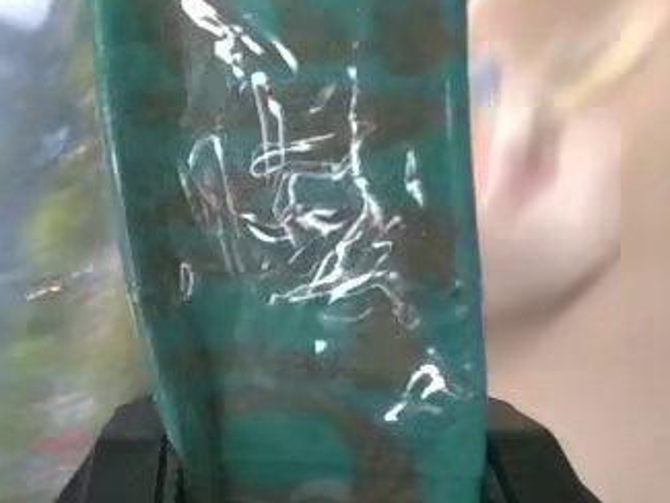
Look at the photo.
Measured in 3D, the distance from pixel (400, 242) to pixel (209, 114) is 1.0 in.
Relative to the camera, pixel (209, 114) sits at a depth of 3.4 in.
The camera is separated from pixel (403, 485) by 3.2 in.
In this image, the depth of pixel (295, 351) is roughly 3.3 in.
Between pixel (328, 75) and pixel (211, 322), the distance is 1.1 in.
The camera sees pixel (400, 242) at a depth of 3.4 in.
